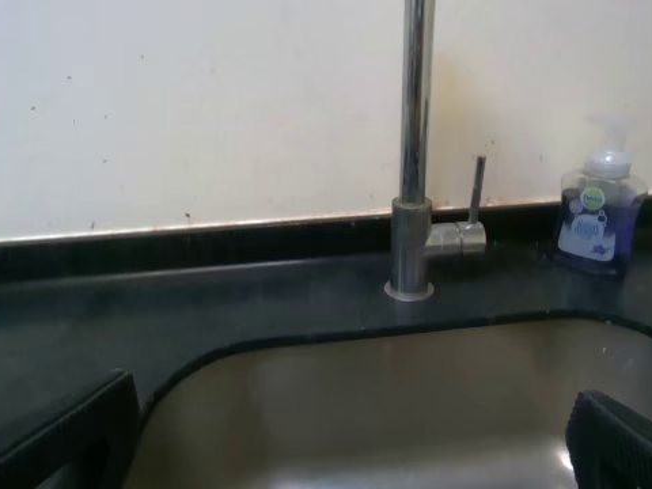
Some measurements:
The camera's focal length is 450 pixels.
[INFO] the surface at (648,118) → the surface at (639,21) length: 111 mm.
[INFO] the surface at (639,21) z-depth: 457 mm.
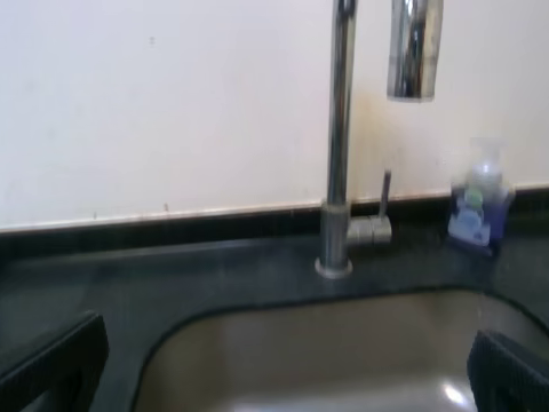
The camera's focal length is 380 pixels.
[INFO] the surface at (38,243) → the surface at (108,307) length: 163 mm.
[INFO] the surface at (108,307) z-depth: 453 mm.
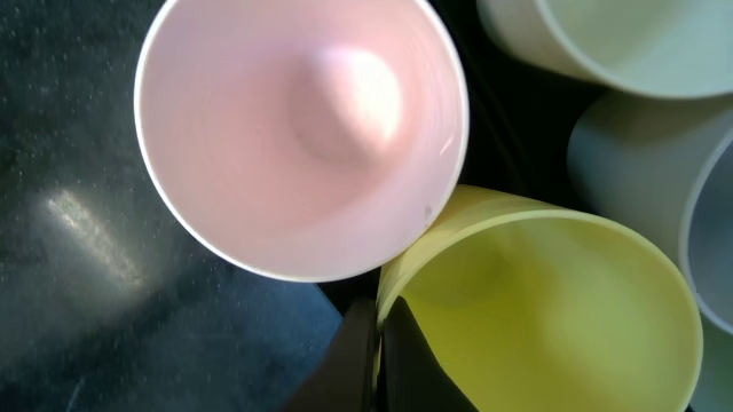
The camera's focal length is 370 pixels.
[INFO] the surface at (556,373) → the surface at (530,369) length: 9 mm.
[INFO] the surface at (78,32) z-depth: 163 mm.
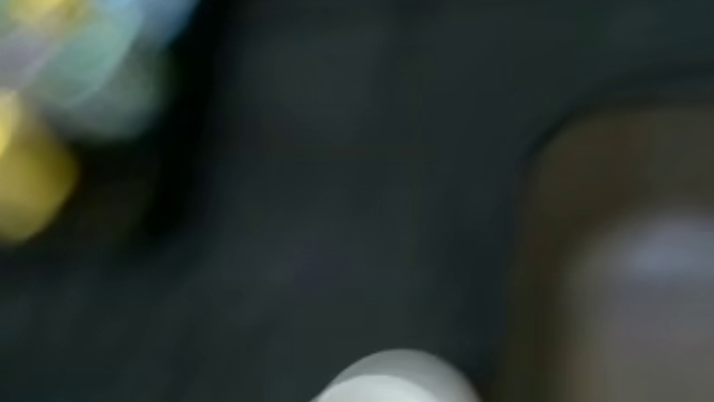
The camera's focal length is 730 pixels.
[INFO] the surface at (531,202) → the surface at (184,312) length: 238 mm.
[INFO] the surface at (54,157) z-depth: 554 mm.
